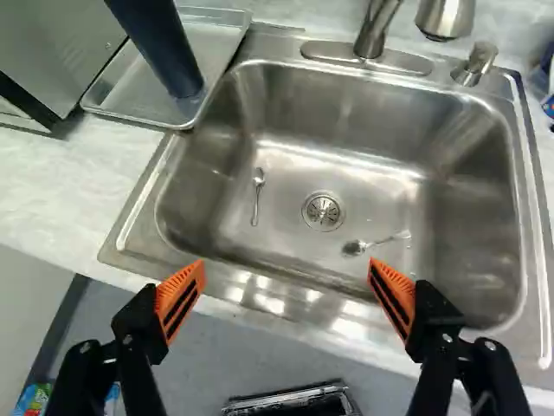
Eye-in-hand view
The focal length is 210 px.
Question: What's the z-distance of point (336, 95) from the camera (cm)?
Answer: Depth: 44.6 cm.

Question: Tell me the depth offset from point (128, 394) to the metal tray seen at (131, 94). (in cm)
Answer: Close to 32.1 cm.

Question: How far off is the faucet seen at (375, 25) from whoever took this picture (cm)?
Answer: It's roughly 33.4 cm from the lens.

Question: Tell me: point (144, 373) or point (454, 230), which is nearer the camera?
Answer: It looks like point (144, 373) is nearer.

Question: Between point (174, 367) and point (182, 29), which is nearer the lens?
Answer: Point (182, 29) is in front.

Question: So how far is the faucet seen at (375, 25) from the metal tray seen at (131, 94) (cm)?
Answer: I'd say 46.0 cm.

Question: Quick one: depth of point (512, 210) (cm)?
Answer: About 30.8 cm from the camera.

Question: How distant is point (128, 394) from point (336, 95) (cm)?
Answer: Close to 52.2 cm.

